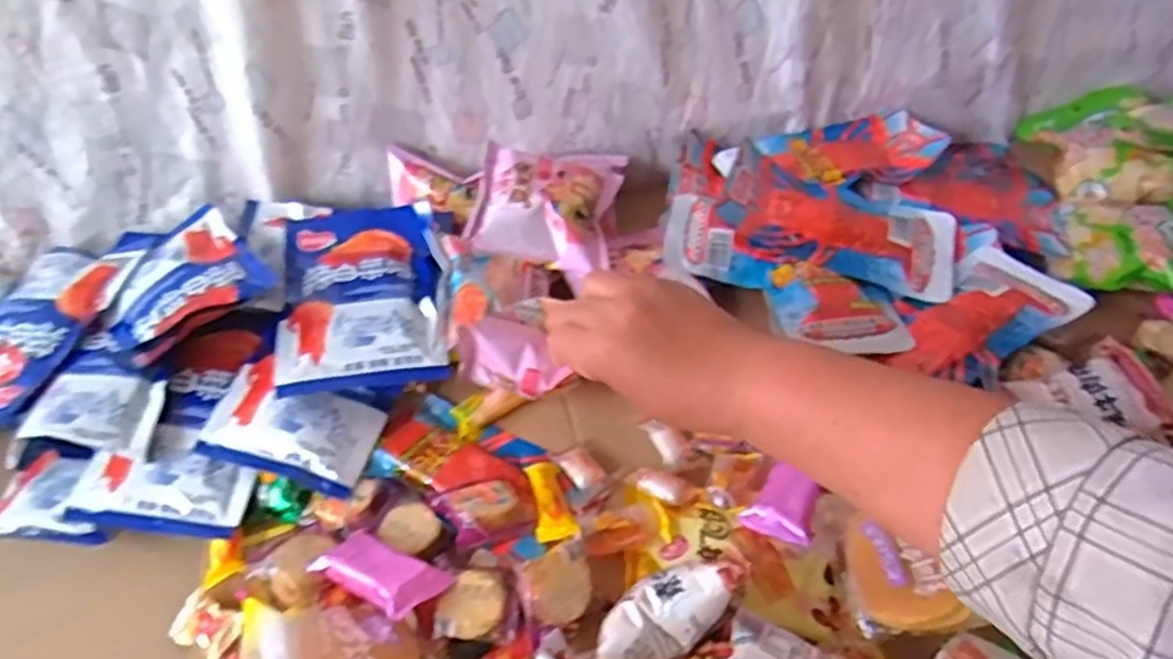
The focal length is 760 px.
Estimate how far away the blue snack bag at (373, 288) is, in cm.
59.4
